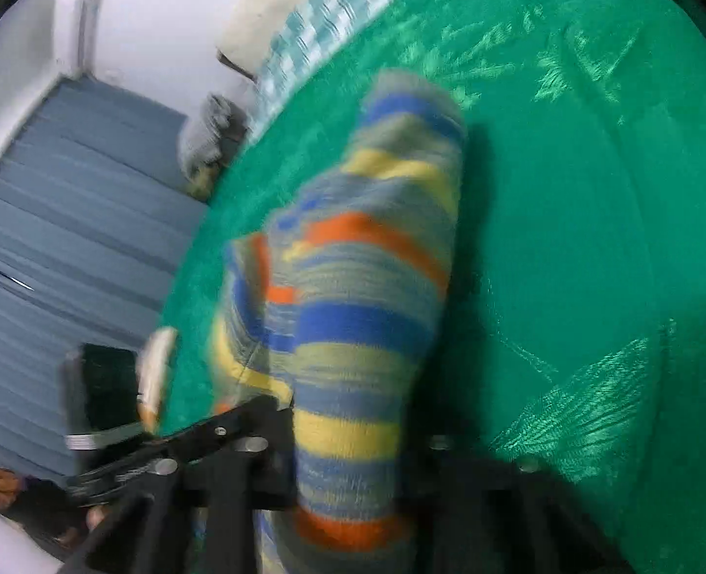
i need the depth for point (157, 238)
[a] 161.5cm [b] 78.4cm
a
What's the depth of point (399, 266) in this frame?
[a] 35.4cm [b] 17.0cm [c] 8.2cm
c
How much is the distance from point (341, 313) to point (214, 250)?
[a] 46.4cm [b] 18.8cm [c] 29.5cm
a
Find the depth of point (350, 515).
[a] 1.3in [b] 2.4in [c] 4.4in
b
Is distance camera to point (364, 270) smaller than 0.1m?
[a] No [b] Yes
b
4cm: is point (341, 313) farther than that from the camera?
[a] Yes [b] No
a
